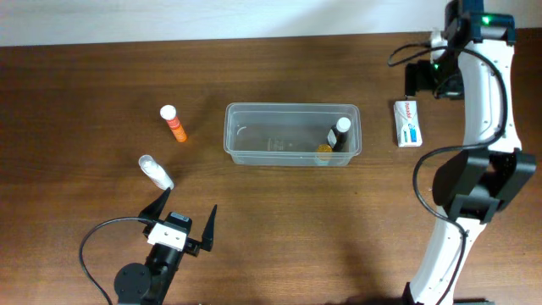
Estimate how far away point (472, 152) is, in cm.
52.1
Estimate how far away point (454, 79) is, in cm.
72.3
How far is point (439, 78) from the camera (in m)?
0.742
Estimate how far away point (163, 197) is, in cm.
73.3
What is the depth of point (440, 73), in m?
0.728
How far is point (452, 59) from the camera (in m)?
0.676
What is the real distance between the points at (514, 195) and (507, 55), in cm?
20.8
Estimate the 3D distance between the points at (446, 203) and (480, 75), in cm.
19.5
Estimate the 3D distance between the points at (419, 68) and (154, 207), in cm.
58.5
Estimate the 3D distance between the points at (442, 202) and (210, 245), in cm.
40.3
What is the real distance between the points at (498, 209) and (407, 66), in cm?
35.5
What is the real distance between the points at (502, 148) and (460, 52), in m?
0.182
